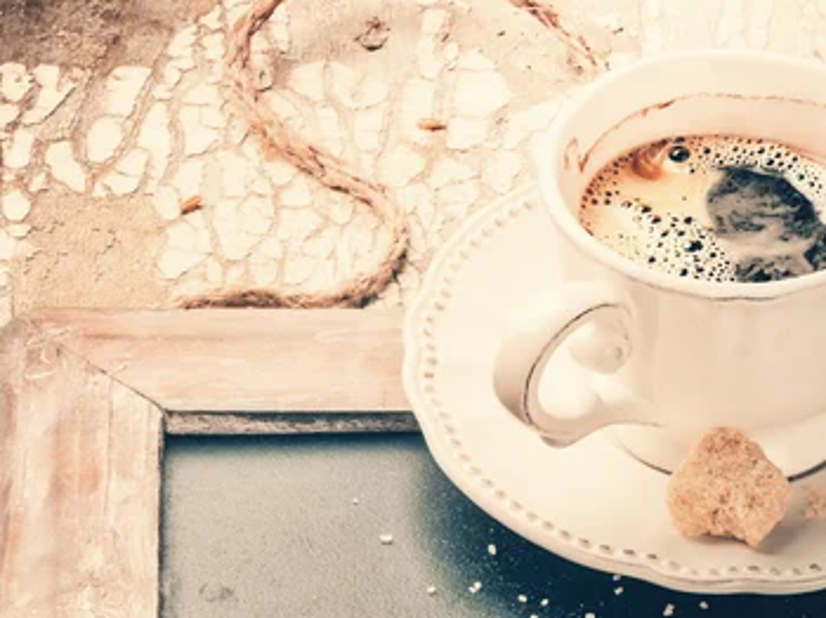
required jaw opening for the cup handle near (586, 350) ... 1 in
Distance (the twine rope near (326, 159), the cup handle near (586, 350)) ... 7 in
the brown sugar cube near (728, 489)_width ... 1 in
